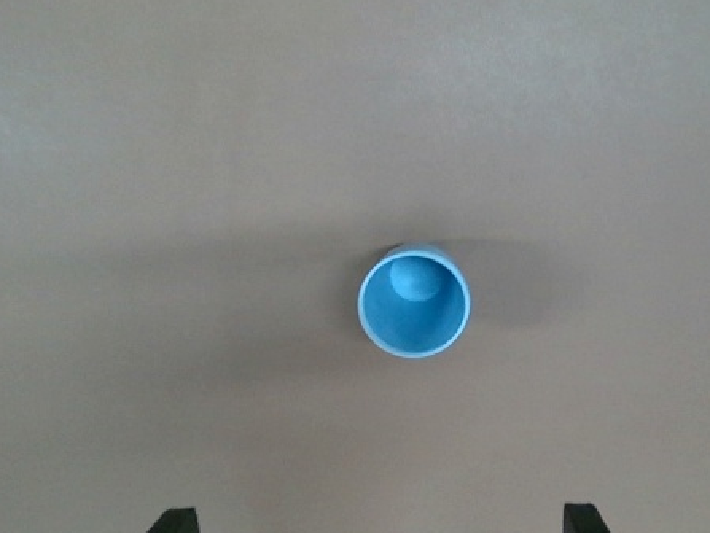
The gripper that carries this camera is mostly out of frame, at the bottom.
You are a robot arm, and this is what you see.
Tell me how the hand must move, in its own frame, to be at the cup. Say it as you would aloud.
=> Right: one centimetre, then up: one centimetre, then forward: thirty-eight centimetres
